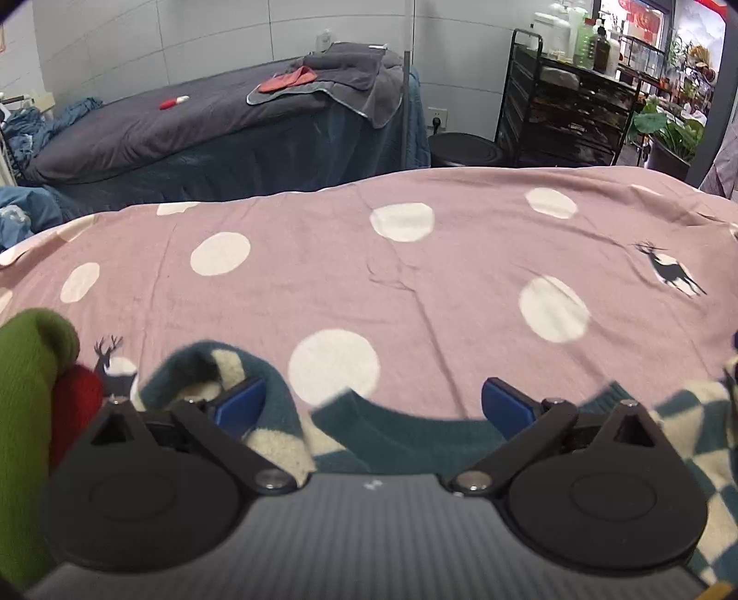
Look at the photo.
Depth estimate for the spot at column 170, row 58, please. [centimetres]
Roughly 108.2 cm.
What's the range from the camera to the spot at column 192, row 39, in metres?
The spot at column 192, row 39 sits about 1.024 m away.
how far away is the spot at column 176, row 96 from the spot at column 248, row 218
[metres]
Close to 0.966 m.
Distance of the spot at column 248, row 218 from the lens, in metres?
It's roughly 0.386 m from the lens.
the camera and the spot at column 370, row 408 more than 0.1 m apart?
Yes
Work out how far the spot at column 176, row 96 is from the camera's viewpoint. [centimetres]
90.6 cm, roughly.
